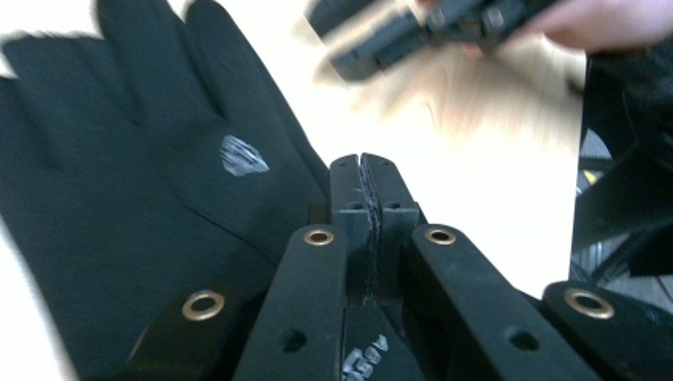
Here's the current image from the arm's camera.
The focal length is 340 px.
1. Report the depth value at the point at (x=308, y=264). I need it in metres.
0.07
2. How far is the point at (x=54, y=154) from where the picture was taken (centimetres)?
12
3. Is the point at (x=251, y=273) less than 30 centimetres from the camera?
yes
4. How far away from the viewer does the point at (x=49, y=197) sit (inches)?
5
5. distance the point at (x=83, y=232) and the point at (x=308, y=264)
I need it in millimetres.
94
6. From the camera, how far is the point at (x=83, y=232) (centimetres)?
12
